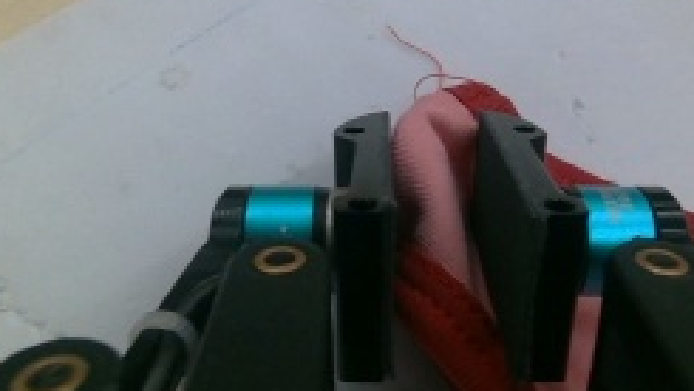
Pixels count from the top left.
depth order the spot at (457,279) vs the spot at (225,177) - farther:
spot at (225,177)
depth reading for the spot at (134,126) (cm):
12.5
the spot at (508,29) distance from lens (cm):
13.1
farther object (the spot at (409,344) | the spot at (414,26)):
spot at (414,26)
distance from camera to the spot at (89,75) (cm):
13.1
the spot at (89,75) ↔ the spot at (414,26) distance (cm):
7.0
